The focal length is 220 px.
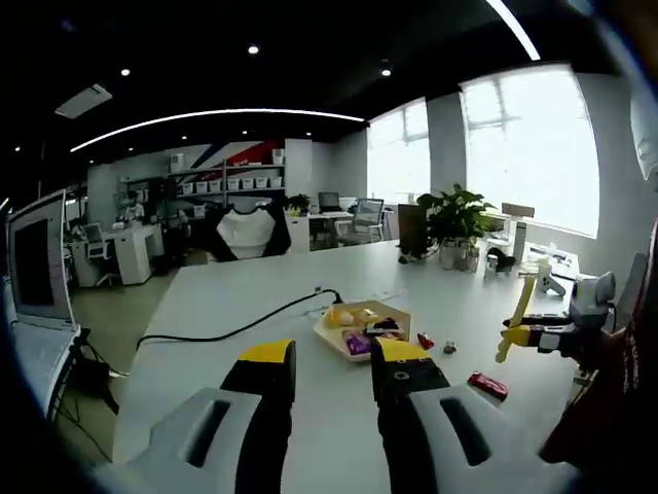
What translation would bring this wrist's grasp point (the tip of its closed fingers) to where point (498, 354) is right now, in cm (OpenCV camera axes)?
(24.9, 11.6, 10.1)

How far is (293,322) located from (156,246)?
3.652 metres

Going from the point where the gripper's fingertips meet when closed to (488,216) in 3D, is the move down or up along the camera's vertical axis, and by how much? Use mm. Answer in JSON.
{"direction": "up", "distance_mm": 175}

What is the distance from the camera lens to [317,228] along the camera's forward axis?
4070 millimetres

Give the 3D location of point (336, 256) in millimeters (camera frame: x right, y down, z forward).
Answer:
(6, 60, 1057)

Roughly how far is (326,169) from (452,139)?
348.6 centimetres

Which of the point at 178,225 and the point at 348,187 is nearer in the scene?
the point at 178,225

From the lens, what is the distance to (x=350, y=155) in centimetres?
472.4

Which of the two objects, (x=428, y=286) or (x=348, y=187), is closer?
(x=428, y=286)

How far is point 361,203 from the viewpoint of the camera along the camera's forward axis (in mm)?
3048

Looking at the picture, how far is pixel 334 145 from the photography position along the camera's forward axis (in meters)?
5.256

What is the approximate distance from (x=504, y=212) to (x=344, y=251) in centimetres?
142.3

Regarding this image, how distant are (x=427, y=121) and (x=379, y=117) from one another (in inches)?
49.17

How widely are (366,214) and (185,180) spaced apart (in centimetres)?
415.5

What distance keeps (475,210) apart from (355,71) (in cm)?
274.8

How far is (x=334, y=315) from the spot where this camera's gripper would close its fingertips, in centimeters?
37.5

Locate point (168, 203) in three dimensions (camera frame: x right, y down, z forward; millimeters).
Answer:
(-2818, -691, 2790)

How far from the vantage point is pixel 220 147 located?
4.246 meters

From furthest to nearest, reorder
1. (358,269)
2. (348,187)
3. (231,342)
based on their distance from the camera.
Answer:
(348,187) → (358,269) → (231,342)

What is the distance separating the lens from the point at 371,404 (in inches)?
10.23

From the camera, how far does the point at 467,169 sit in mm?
2195

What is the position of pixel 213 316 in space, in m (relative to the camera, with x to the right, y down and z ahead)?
(-0.325, 0.192, 0.487)

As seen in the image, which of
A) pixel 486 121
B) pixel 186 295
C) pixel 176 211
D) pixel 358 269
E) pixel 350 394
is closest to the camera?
pixel 350 394

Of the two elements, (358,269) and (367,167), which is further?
(367,167)

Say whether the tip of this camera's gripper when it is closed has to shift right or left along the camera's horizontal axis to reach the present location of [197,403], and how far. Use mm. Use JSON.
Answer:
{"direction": "left", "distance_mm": 42}

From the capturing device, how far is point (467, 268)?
79.6 cm

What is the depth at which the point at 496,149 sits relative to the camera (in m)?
1.807
